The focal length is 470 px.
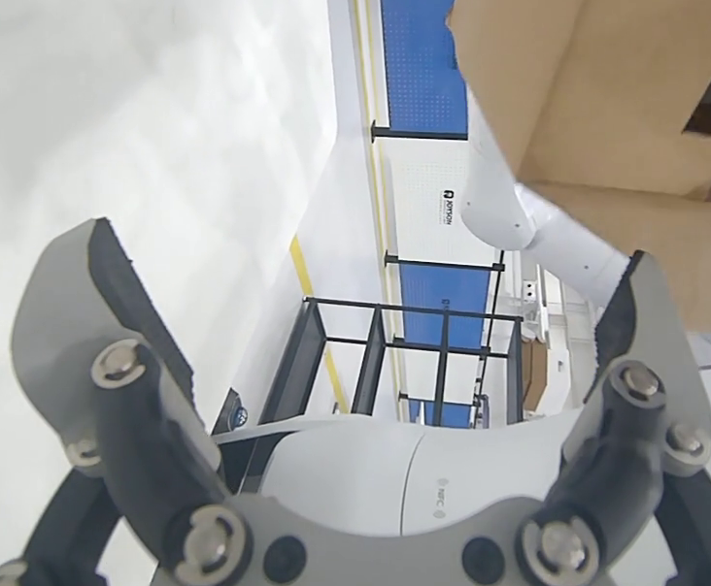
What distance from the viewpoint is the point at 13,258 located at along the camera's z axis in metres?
0.209

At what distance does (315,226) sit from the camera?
8.083ft

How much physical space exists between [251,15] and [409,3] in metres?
2.943

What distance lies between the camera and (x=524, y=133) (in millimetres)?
114

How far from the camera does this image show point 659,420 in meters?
0.077

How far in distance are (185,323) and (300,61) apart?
0.331 m

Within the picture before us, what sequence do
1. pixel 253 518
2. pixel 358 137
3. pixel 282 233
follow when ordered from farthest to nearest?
pixel 358 137, pixel 282 233, pixel 253 518

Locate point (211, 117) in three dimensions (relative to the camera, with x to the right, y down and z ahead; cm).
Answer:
(-11.0, -13.3, 34.7)

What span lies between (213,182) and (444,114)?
3240 millimetres

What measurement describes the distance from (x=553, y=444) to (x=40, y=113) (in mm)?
479

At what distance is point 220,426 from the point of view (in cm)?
91.8

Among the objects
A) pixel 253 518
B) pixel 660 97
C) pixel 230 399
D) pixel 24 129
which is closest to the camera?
pixel 253 518

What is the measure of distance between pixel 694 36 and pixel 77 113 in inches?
10.08

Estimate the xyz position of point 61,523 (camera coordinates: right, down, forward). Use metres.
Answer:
(-0.046, 0.036, 0.079)

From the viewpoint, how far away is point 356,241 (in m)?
3.349

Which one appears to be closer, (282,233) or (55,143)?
(55,143)

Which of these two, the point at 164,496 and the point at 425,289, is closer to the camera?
the point at 164,496

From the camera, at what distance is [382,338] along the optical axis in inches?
92.87

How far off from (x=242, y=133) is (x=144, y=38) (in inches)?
5.60

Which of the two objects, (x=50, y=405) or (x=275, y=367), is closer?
(x=50, y=405)

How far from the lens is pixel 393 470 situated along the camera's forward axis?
0.531m

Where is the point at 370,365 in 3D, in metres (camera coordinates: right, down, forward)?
(0.070, 0.325, 2.178)

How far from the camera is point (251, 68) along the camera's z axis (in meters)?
0.398
